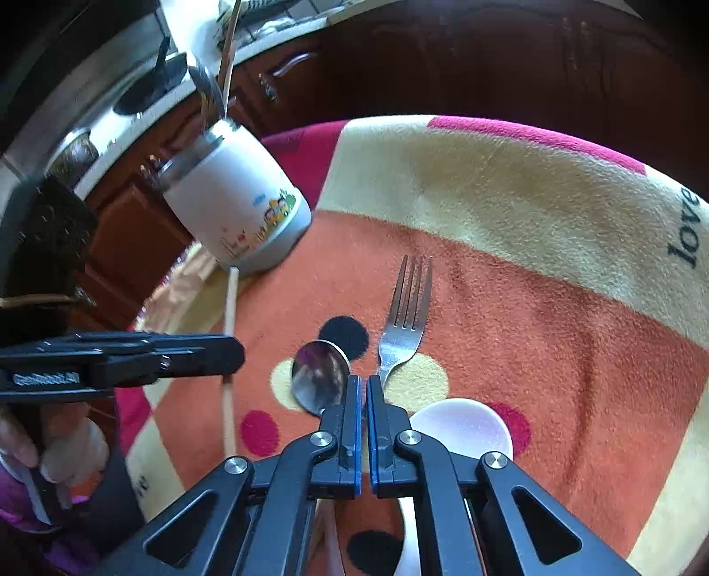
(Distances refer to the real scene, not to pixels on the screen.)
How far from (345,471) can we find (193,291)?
287 millimetres

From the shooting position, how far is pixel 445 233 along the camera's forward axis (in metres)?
0.162

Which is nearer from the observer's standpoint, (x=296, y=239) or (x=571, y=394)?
(x=571, y=394)

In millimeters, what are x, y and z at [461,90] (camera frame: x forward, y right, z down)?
(581, 320, -692)

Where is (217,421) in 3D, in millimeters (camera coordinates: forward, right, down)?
(170, -101, 77)

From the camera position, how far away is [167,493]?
152mm

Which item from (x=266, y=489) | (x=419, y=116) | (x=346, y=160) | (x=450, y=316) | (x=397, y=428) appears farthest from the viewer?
(x=346, y=160)

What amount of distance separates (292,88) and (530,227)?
2.998ft

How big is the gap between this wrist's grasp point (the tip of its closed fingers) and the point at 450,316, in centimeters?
6.3

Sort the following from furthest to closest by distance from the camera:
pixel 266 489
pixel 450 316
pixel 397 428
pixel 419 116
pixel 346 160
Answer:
pixel 346 160
pixel 419 116
pixel 450 316
pixel 397 428
pixel 266 489

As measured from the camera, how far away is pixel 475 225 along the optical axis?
151 millimetres

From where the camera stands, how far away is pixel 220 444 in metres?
0.159

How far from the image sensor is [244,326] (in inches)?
8.10

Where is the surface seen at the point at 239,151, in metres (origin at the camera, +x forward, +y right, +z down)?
(0.164, -0.088, -0.122)

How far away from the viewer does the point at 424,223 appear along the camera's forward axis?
0.568ft

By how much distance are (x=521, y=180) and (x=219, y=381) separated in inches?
9.93

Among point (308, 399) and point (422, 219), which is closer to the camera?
point (308, 399)

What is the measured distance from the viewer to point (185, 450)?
16.7cm

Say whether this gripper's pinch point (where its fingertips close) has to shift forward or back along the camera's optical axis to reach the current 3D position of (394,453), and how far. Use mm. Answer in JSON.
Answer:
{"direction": "back", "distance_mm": 54}

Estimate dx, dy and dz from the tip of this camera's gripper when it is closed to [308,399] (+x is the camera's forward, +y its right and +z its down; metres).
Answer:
(0.020, -0.029, 0.011)

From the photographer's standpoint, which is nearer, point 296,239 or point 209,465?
point 209,465

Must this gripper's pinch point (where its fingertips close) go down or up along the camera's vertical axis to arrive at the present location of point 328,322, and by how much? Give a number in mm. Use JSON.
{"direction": "up", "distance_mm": 32}

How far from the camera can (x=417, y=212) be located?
177 mm

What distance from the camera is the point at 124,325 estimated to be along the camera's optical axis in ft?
2.028

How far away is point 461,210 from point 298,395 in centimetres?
15.3

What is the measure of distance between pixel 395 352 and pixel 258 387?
95 millimetres

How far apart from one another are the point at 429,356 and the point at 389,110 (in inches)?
41.93
